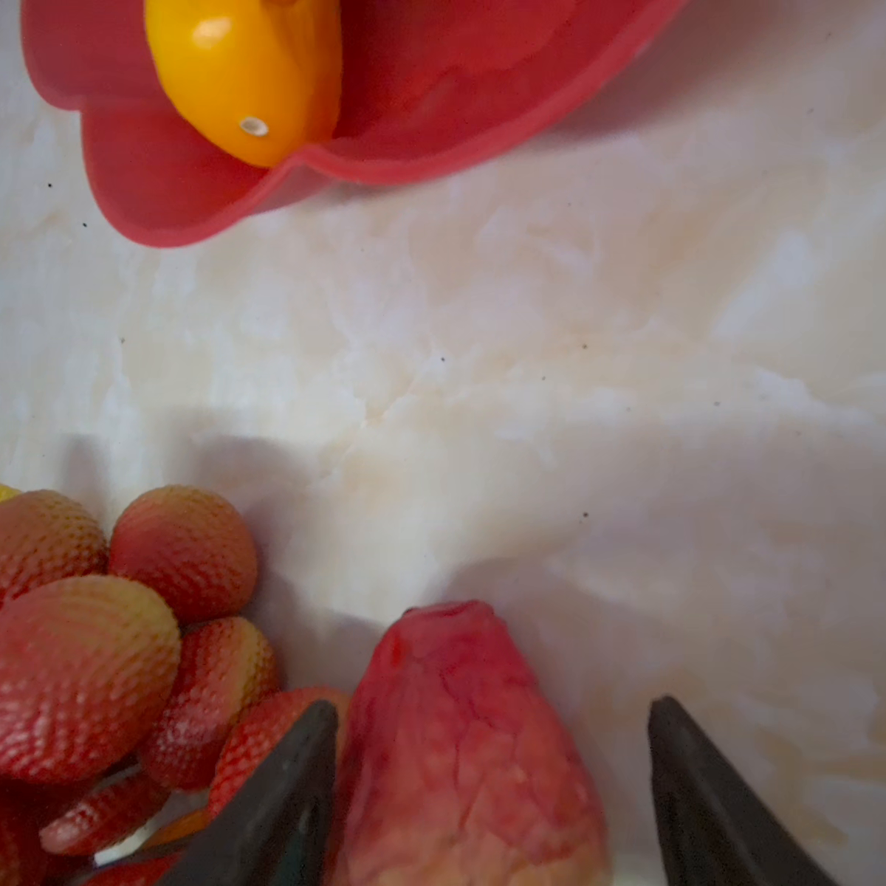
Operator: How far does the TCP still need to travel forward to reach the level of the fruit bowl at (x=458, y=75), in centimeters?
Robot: 10.1 cm along the approach axis.
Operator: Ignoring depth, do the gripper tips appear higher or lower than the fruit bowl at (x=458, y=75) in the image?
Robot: The gripper tips are lower in the image.
